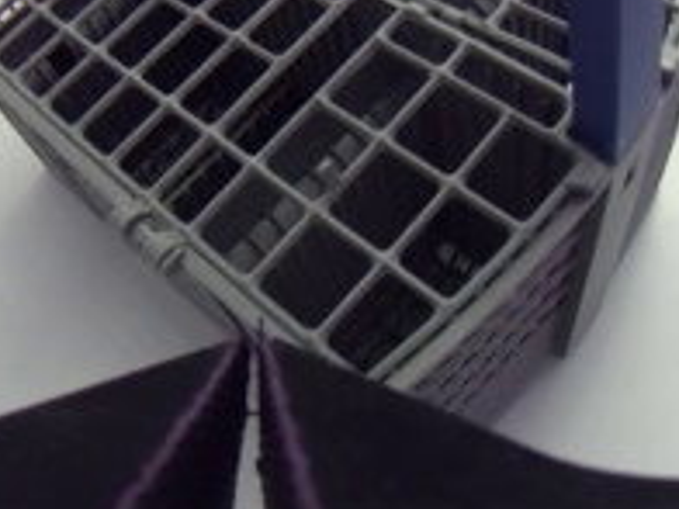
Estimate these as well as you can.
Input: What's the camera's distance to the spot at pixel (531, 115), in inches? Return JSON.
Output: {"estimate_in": 6.3}
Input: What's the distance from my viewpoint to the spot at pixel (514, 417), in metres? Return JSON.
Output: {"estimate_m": 0.242}
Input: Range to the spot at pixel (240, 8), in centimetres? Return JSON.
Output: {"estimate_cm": 19.0}
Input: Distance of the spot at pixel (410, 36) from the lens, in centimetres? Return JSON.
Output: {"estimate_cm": 16.8}
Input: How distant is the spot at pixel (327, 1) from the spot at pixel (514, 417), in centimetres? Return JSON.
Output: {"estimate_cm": 14.2}
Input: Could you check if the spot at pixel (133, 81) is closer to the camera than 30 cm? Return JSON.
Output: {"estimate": true}
